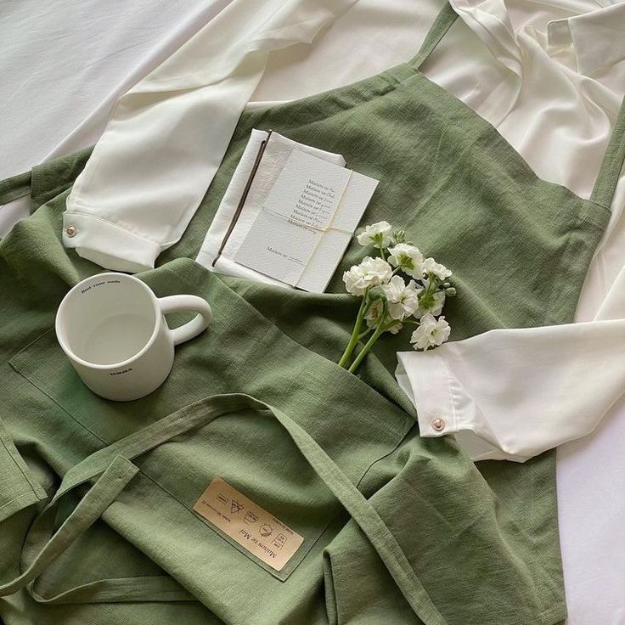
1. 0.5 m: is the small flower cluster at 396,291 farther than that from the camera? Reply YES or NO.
YES
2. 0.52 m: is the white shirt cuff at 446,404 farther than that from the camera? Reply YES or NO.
YES
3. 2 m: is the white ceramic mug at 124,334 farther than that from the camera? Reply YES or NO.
NO
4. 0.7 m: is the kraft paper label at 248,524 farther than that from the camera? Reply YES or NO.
YES
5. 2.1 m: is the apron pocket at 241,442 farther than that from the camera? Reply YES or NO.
NO
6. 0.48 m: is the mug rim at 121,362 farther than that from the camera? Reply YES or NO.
YES
